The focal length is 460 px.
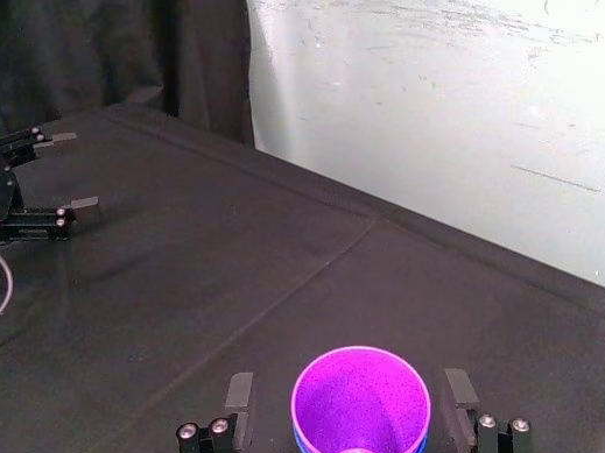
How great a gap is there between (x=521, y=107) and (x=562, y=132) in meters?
0.06

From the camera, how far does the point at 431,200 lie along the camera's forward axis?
81.6 centimetres

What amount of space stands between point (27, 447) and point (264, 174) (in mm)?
382

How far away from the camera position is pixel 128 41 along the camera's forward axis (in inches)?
31.05

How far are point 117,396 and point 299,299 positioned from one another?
15.9cm

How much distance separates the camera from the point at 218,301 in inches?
15.91

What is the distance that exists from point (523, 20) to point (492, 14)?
0.04 metres

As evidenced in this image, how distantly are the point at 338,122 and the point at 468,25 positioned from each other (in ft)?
1.04

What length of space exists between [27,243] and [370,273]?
0.36m

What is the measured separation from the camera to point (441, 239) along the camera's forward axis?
45.6 cm

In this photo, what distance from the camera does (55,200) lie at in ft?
1.85

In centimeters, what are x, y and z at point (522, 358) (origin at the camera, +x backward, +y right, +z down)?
(-33.2, 16.5, 9.8)

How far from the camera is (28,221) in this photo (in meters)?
0.34

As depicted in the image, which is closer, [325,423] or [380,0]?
[325,423]

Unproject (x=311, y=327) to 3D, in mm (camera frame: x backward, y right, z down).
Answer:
(-371, 8, 83)

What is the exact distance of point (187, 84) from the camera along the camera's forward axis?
0.86m

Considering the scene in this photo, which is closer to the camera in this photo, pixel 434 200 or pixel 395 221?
pixel 395 221

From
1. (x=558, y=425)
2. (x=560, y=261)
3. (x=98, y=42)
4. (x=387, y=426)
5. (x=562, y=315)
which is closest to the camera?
(x=387, y=426)

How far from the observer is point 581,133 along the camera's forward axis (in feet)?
1.92

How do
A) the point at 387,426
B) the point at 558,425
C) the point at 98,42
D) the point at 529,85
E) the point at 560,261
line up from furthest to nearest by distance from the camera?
the point at 98,42 → the point at 560,261 → the point at 529,85 → the point at 558,425 → the point at 387,426

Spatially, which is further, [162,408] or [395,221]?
[395,221]

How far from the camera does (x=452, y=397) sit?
159 mm

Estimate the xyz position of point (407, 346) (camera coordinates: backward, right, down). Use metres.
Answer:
(-0.349, 0.081, 0.093)
